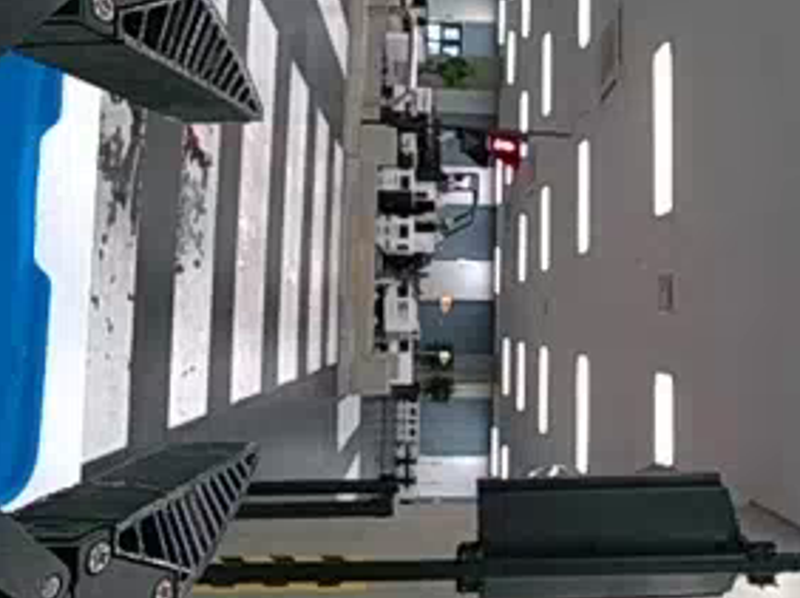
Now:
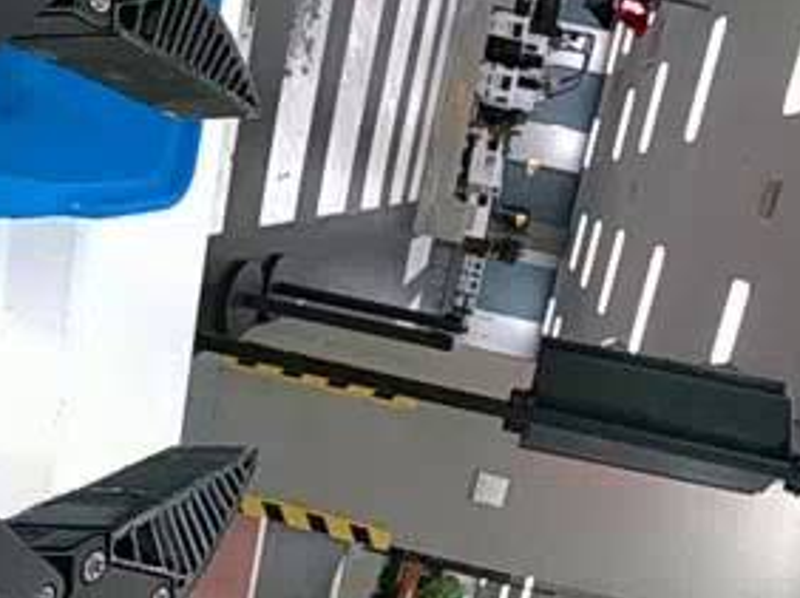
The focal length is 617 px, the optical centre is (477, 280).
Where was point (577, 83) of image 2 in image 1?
[471, 218]
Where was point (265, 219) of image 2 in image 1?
[174, 419]
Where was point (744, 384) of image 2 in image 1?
[680, 483]
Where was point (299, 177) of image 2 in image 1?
[206, 368]
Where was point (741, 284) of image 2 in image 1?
[663, 377]
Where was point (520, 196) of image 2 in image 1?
[440, 334]
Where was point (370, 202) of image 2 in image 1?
[286, 375]
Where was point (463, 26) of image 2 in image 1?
[352, 188]
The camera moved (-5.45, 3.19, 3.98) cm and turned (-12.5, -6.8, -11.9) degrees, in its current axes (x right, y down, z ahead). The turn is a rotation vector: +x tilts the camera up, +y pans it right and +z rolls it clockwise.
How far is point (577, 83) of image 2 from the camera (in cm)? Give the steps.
In image 1: (471, 218)
Lens distortion: small
Without the rotation = (471, 218) rotated by (12.5, 6.8, 11.9) degrees = (574, 85)
Parallax in x = 574 - 577 = -3 px, too small to triangulate
Depth by eye ~ 976.2 cm
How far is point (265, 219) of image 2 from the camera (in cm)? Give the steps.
In image 1: (174, 419)
Lens distortion: small
Without the rotation = (174, 419) rotated by (12.5, 6.8, 11.9) degrees = (257, 226)
Parallax in x = 257 - 265 = -8 px, too small to triangulate
Depth by eye ~ 242.6 cm
